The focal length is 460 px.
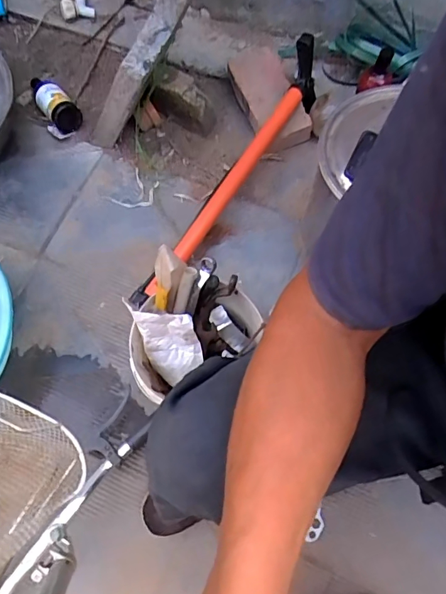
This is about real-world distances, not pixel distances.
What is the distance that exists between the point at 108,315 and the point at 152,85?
464 mm

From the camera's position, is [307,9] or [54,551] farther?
[307,9]

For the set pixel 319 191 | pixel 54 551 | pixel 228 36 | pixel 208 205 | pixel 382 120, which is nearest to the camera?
pixel 54 551

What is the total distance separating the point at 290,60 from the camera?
3.520 feet

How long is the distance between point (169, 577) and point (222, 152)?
0.85 m

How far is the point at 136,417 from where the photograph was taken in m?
0.84

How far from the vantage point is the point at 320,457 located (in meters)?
0.29

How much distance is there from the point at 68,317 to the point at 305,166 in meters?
0.59

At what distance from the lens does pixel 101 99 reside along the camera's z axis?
108.8 cm

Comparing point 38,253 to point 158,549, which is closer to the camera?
point 158,549

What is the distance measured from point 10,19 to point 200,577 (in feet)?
4.35

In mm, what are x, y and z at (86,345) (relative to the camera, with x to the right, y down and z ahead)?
(-268, 96, 886)

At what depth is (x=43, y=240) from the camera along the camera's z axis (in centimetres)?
96.0

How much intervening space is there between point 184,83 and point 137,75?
0.583ft

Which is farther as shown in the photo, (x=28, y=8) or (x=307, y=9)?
(x=28, y=8)

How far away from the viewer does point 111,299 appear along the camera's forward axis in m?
0.92

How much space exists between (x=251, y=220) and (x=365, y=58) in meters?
0.43

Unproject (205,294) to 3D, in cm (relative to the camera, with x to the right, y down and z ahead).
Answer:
(-2.9, -0.3, 72.0)

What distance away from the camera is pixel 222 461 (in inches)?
13.09

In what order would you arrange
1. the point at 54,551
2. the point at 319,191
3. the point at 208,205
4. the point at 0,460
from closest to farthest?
the point at 0,460 → the point at 54,551 → the point at 319,191 → the point at 208,205

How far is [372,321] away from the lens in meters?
0.30

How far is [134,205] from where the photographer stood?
0.99m

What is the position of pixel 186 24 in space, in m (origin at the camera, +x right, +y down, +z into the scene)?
(-0.087, -0.639, 1.082)
